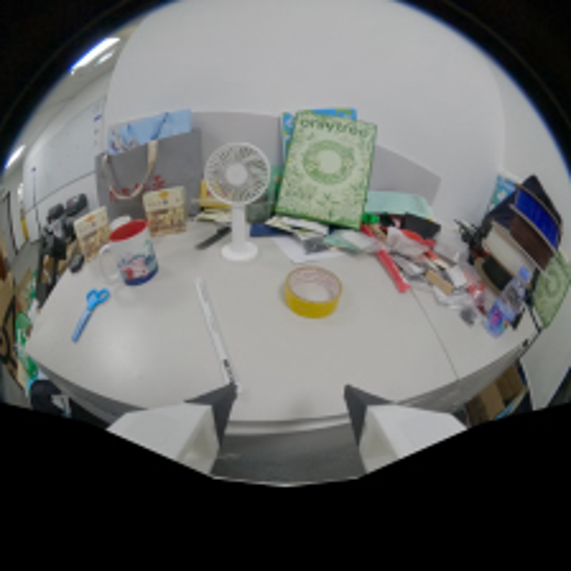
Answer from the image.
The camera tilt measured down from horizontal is 40 deg.
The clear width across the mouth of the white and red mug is 7.4 cm.
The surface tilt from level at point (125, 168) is 85 deg.
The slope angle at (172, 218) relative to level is 88 deg.
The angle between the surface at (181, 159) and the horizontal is 90 deg.
